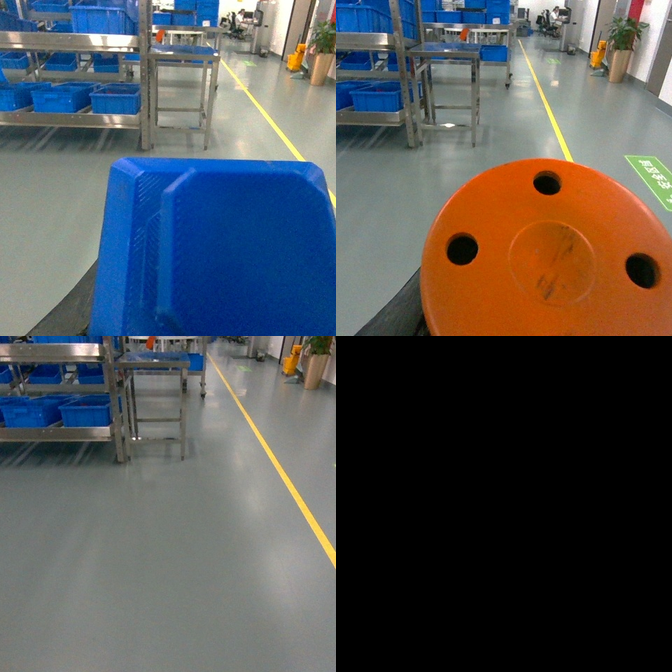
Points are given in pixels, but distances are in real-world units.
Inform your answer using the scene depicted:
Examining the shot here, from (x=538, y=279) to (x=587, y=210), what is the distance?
0.077ft

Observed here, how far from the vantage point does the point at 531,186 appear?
0.279ft

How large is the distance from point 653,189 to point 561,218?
2.231 meters

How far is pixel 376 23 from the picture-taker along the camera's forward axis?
1.887 m

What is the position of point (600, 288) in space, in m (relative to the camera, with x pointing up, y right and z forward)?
(-0.030, 0.024, 0.070)

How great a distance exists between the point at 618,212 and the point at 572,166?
21 millimetres

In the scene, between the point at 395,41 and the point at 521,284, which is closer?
the point at 521,284

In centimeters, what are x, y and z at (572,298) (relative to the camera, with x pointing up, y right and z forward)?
(-3.2, 1.7, 6.9)

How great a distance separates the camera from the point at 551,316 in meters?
0.066

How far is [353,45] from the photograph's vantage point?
1.850 m

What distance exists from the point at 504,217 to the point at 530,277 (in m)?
0.018

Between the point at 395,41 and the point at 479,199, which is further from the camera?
the point at 395,41

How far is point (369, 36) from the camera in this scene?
183.4cm

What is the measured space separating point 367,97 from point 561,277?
92.17 inches

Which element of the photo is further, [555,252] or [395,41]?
[395,41]

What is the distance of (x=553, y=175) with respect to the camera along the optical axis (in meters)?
0.087

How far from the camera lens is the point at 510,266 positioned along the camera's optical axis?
7.3 centimetres

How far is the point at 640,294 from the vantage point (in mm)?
69

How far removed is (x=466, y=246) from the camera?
0.081m

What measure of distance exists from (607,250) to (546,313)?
2.3cm

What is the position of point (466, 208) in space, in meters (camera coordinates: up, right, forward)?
(-0.012, -0.011, 0.081)
